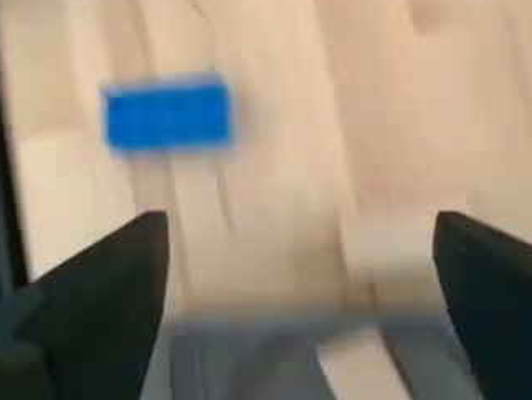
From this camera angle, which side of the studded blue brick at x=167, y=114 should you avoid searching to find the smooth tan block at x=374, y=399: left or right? left
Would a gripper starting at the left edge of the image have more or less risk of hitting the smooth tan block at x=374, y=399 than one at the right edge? less
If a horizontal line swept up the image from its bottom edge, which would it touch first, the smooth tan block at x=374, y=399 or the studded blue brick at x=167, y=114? the smooth tan block
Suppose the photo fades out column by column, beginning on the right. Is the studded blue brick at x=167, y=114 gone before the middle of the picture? no
